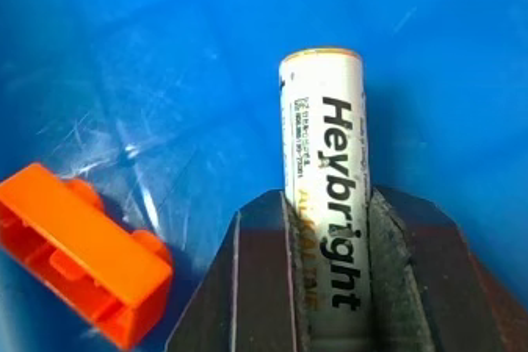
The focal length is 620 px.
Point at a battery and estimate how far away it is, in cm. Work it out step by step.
Position in the image: (328, 202)
Endpoints: (291, 205), (368, 200)
Span in the image = sqrt((368 - 291)^2 + (205 - 200)^2) = 77 px
Physical span: about 1.2 cm
Distance from the camera = focal length * physical span / span in the image = 620 * 1.2 / 77 = 9.7 cm
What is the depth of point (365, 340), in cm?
8.9
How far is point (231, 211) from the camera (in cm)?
11.1
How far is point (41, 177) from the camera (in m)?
0.105
